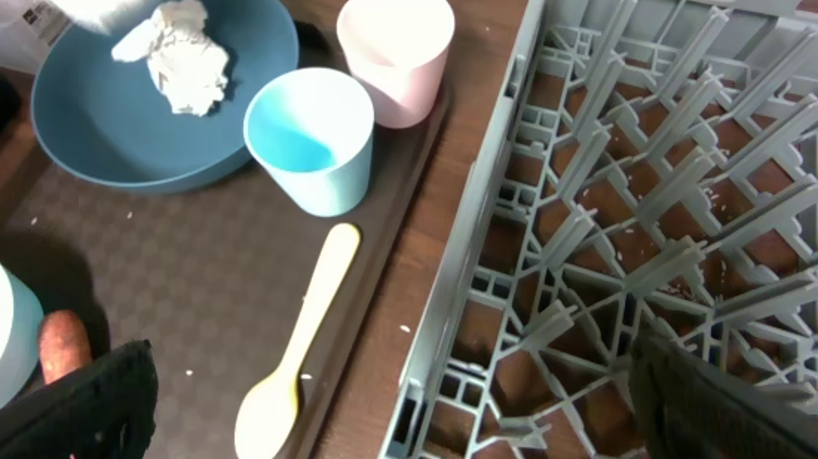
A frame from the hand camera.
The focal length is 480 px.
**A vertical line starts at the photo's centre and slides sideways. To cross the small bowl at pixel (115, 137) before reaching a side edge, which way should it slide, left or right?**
Left

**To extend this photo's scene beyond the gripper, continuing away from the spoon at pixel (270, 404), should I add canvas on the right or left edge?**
Right

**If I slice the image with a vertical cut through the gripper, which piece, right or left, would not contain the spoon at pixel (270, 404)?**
Right

